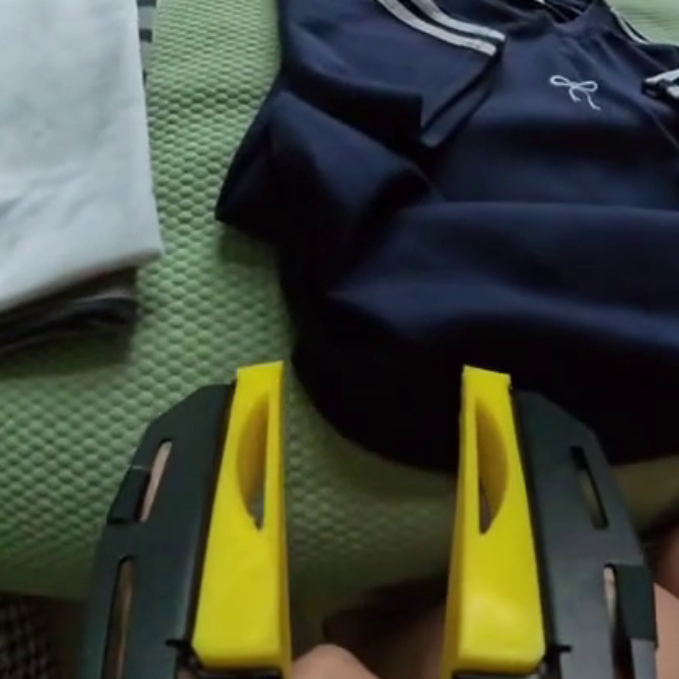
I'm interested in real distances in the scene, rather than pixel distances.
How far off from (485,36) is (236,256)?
24.1cm

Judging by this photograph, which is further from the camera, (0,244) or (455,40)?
(455,40)

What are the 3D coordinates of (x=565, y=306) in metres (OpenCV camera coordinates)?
(0.116, -0.019, 0.219)

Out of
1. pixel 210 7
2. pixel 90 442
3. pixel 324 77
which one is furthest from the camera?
pixel 210 7

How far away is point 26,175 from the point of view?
0.207 m

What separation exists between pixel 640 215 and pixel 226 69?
269 mm

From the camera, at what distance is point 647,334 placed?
217 mm

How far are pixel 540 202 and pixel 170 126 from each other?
0.725ft

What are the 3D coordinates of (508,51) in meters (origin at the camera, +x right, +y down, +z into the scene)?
(0.126, -0.230, 0.310)

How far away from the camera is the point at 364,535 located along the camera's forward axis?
0.679ft

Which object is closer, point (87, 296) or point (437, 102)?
point (87, 296)

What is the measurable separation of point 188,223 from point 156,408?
0.311ft

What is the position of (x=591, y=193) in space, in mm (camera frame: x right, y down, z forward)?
(164, -101, 270)

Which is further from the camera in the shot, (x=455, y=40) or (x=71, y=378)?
(x=455, y=40)

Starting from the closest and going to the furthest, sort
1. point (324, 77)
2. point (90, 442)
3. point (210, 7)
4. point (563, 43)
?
point (90, 442) → point (324, 77) → point (210, 7) → point (563, 43)

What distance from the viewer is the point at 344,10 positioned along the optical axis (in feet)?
0.909

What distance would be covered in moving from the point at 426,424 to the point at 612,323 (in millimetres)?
116

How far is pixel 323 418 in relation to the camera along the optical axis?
0.211 metres

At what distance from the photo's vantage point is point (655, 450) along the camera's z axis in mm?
220

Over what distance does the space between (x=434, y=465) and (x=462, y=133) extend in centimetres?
19.5

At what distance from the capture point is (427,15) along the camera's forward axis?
29.5 cm

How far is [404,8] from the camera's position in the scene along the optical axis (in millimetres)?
292

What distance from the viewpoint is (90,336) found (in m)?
0.204
